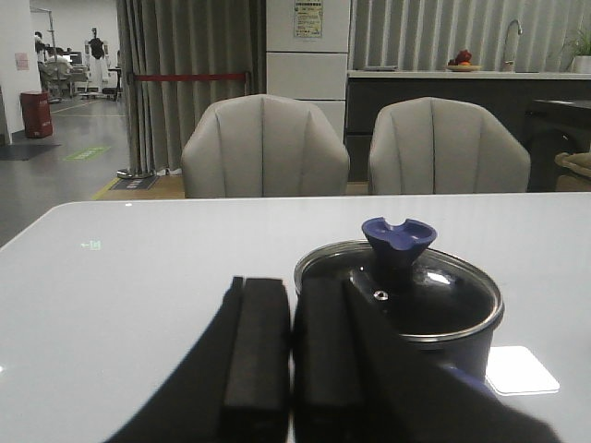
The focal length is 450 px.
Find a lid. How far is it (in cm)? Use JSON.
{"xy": [440, 279], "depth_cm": 38.6}
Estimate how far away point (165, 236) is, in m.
0.695
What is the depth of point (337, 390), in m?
0.080
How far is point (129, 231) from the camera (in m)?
0.708
